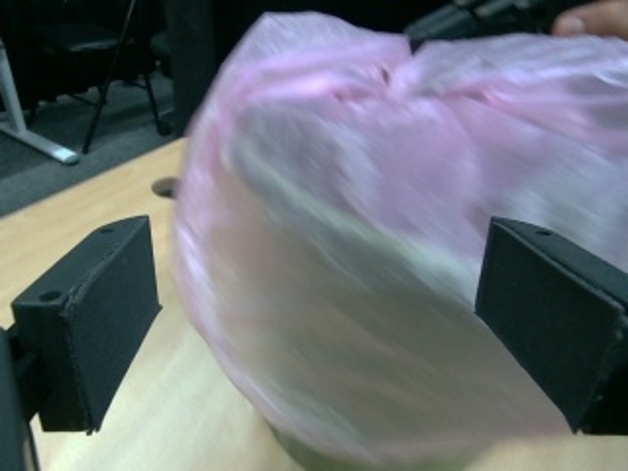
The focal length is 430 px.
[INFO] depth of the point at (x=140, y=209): 45.6 centimetres
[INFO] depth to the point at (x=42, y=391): 6.1 centimetres
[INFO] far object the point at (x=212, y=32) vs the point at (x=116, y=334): The point at (x=212, y=32)
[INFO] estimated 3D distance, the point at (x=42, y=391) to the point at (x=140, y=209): 42.6 centimetres
